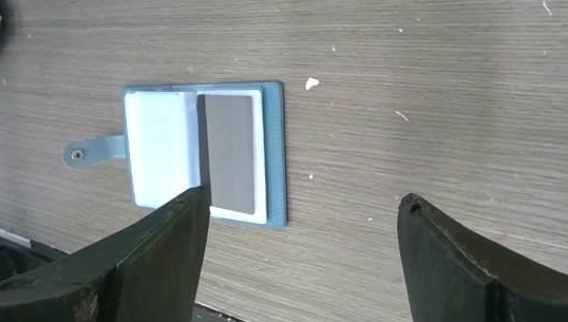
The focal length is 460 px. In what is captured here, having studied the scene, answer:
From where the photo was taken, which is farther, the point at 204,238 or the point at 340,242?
the point at 340,242

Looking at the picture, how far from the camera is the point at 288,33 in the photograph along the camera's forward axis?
0.303m

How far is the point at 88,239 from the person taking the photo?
458 millimetres

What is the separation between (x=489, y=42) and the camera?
9.41 inches

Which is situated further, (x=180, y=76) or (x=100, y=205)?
(x=100, y=205)

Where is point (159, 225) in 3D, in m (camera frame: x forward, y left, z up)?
(0.113, 0.030, -0.016)

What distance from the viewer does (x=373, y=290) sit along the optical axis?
11.93 inches

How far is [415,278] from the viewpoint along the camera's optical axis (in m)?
0.124

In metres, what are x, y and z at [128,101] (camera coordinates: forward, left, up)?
(0.379, 0.126, 0.048)

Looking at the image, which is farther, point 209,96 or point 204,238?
point 209,96

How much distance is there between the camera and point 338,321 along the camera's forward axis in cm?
32.1

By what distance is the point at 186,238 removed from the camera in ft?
0.421

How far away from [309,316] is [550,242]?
171mm

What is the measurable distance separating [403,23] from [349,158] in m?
0.090

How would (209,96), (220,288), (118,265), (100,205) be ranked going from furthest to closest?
1. (100,205)
2. (220,288)
3. (209,96)
4. (118,265)

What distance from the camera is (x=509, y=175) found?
9.66 inches

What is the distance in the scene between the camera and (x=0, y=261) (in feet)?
1.668

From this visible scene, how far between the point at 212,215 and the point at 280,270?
0.067 m

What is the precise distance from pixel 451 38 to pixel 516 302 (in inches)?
8.43

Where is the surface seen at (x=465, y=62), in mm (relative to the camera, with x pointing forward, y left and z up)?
(248, -101, 55)

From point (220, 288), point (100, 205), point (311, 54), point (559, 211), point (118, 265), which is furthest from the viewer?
point (100, 205)

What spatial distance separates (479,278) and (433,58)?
7.94 inches

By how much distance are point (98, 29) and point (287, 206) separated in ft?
0.759
